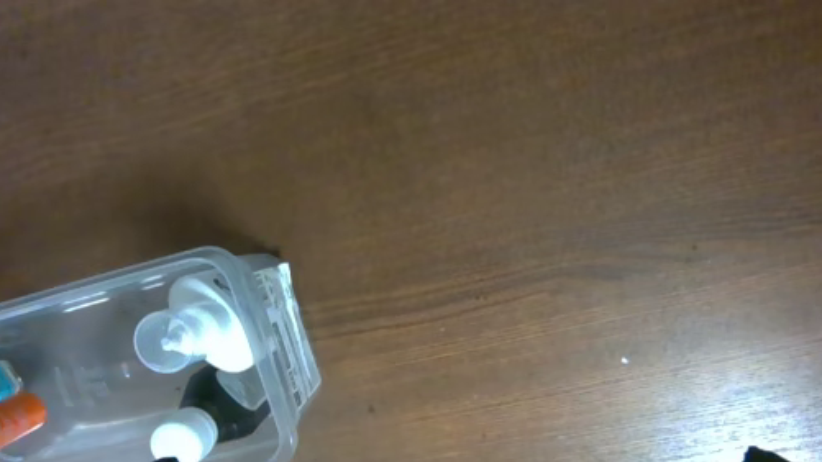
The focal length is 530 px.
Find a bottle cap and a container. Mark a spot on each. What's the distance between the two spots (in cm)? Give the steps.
Bottle cap: pixel (182, 439), depth ≈ 28.9 cm
Container: pixel (59, 333), depth ≈ 40.9 cm
Difference across the image ≈ 16.3 cm
Depth difference = 40.9 - 28.9 = 12.0 cm
Distance = sqrt(difference across the image^2 + depth difference^2) = sqrt(16.3^2 + 12.0^2) = 20.2 cm
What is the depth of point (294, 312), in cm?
38.4
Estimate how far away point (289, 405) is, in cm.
31.1
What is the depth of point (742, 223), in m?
0.358
